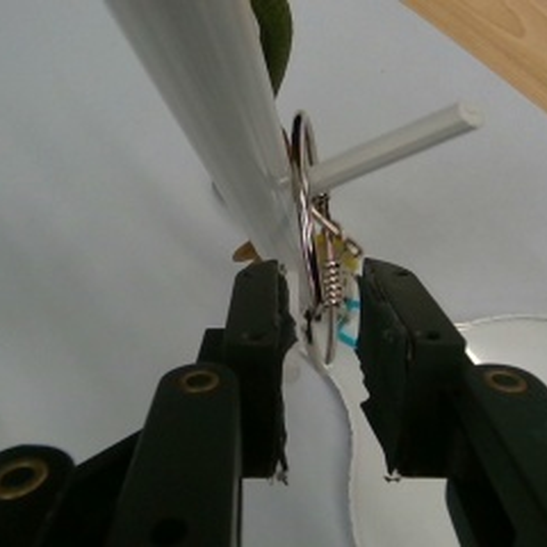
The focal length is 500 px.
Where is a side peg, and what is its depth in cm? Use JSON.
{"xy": [402, 142], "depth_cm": 11.7}
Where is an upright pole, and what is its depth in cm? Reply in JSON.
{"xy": [219, 103], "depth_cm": 8.8}
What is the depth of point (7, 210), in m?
0.316
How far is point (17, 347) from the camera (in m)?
0.291
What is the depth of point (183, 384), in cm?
7.1
